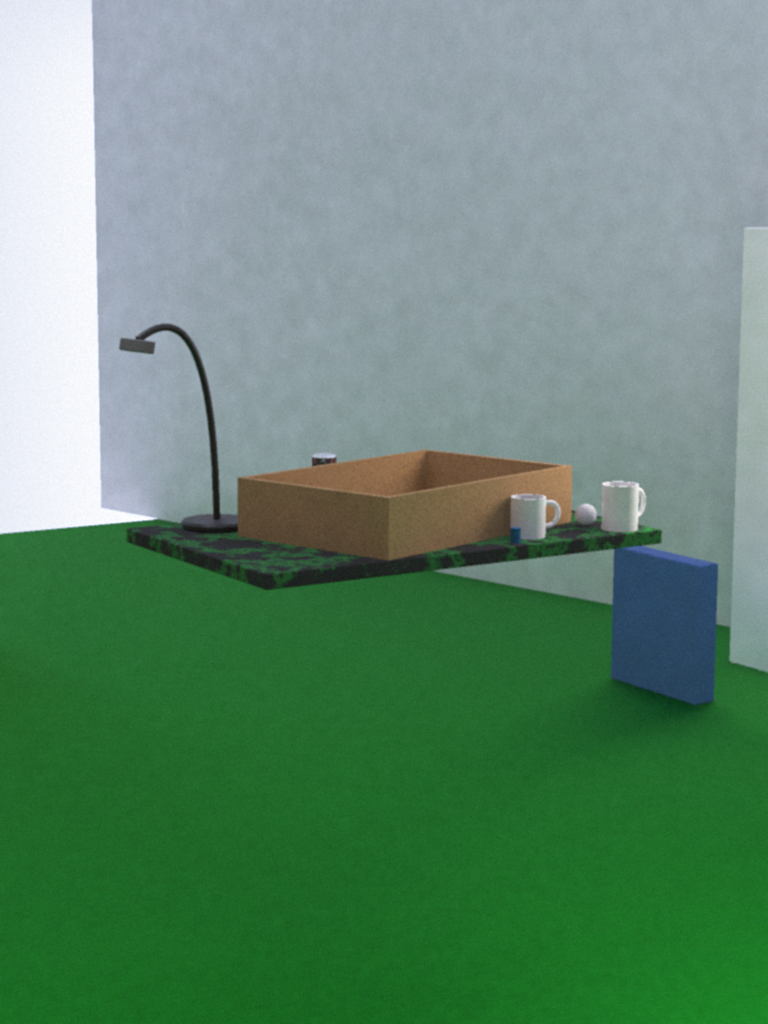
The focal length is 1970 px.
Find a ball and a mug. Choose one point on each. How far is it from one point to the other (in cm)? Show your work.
Ball: pixel (585, 514), depth ≈ 412.3 cm
Mug: pixel (532, 515), depth ≈ 397.1 cm
Offset across the image ≈ 12.2 cm
Depth offset = 412.3 - 397.1 = 15.2 cm
Straight-line distance = √(offset across the image² + depth offset²) = √(12.2² + 15.2²) = 19.5 cm
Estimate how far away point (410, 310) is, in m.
7.617
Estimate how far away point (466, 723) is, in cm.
547.2
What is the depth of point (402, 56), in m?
7.500
